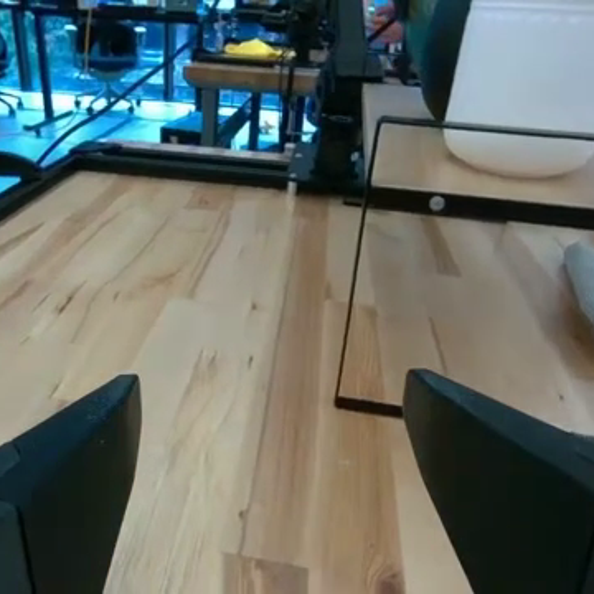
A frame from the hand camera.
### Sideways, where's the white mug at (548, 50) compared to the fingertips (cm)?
15.8 to the right

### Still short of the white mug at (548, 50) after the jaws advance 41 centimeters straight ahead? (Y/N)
N

